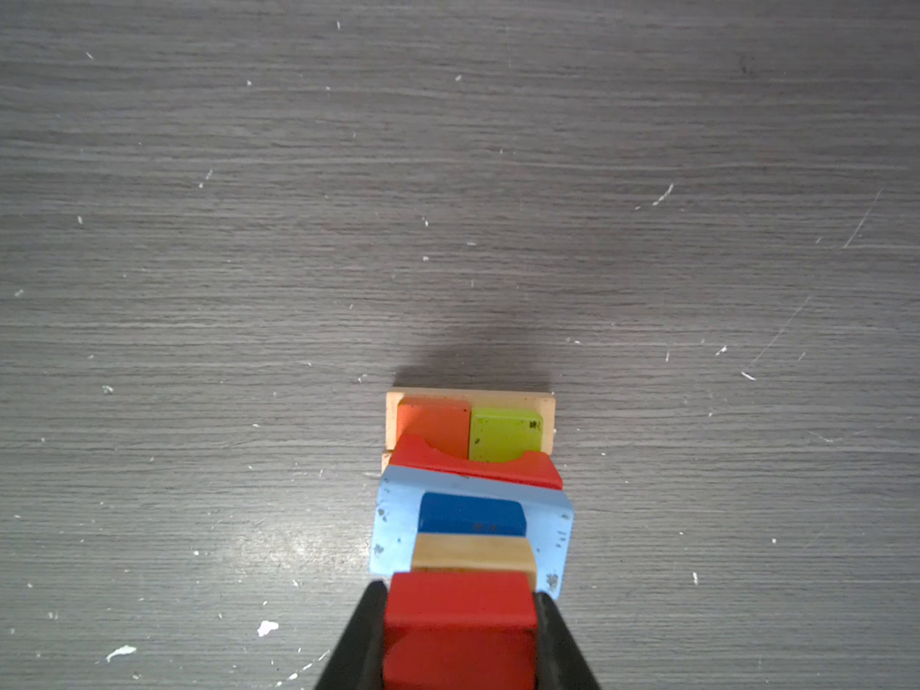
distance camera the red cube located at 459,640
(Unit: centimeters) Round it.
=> 7 centimetres
